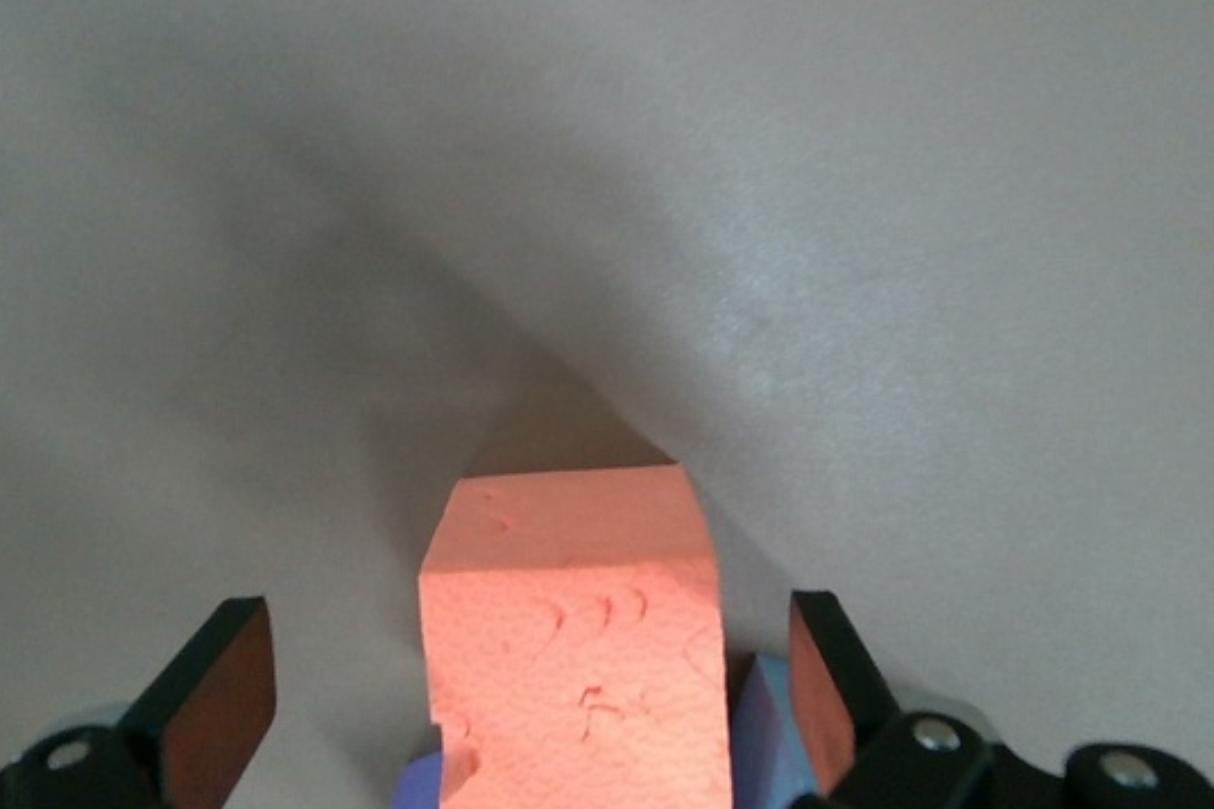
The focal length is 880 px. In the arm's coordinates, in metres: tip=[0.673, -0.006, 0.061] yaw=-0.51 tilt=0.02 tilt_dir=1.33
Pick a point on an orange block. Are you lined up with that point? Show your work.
Orange block: pixel (574, 628)
Going straight down, the gripper lands at: (533, 600)
Error right in the picture ≈ 0.008 m
Error up in the picture ≈ -0.006 m
Picture right, in the arm's axes = (cos(yaw), sin(yaw)) = (cos(-0.51), sin(-0.51)) = (0.873, -0.488)
Picture up, in the arm's axes = (-sin(yaw), cos(yaw)) = (0.488, 0.873)
Move = error right × picture right + error up × picture up = 0.008 × (0.873, -0.488) + (-0.006) × (0.488, 0.873) = (0.004, -0.009) m
New position = tip + move = (0.673, -0.006) + (0.004, -0.009) = (0.677, -0.015) m
Distance to move = √(0.004² + (-0.009)²) = 0.010 m
Lined up (within 0.02 m)? 0.010 < 0.02, so yes
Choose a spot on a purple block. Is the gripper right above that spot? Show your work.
Purple block: pixel (771, 742)
Going straight down, the gripper lands at: (533, 600)
Error right in the picture ≈ 0.052 m
Error up in the picture ≈ -0.048 m
Picture right, in the arm's axes = (cos(yaw), sin(yaw)) = (cos(-0.51), sin(-0.51)) = (0.873, -0.488)
Picture up, in the arm's axes = (-sin(yaw), cos(yaw)) = (0.488, 0.873)
Move = error right × picture right + error up × picture up = 0.052 × (0.873, -0.488) + (-0.048) × (0.488, 0.873) = (0.022, -0.067) m
New position = tip + move = (0.673, -0.006) + (0.022, -0.067) = (0.695, -0.073) m
Distance to move = √(0.022² + (-0.067)²) = 0.071 m
Lined up (within 0.02 m)? 0.071 ≥ 0.02, so no
